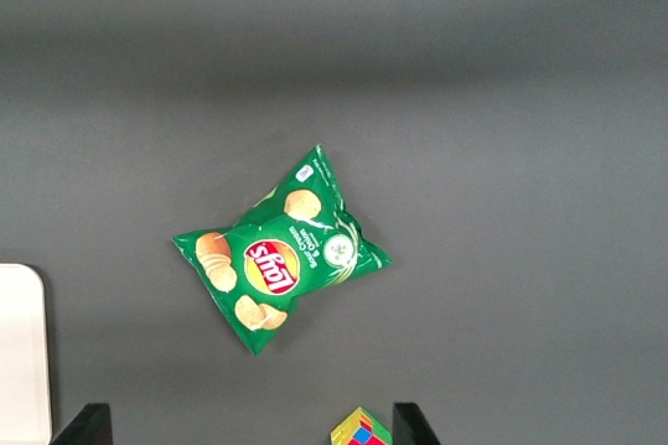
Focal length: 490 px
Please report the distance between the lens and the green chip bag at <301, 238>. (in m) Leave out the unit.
0.495
